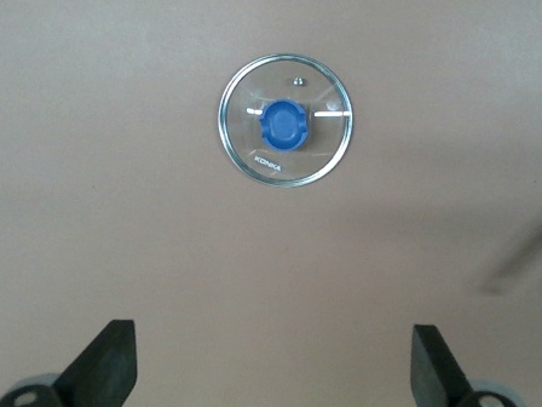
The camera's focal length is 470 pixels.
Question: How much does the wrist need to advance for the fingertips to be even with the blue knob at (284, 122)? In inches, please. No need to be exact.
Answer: 16 in

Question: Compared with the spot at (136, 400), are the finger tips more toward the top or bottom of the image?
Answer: Top

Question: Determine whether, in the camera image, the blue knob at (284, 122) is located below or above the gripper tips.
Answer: Above

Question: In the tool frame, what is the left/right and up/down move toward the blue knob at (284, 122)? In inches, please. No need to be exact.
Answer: Left by 1 in, then up by 3 in

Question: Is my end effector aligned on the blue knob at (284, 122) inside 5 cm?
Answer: No

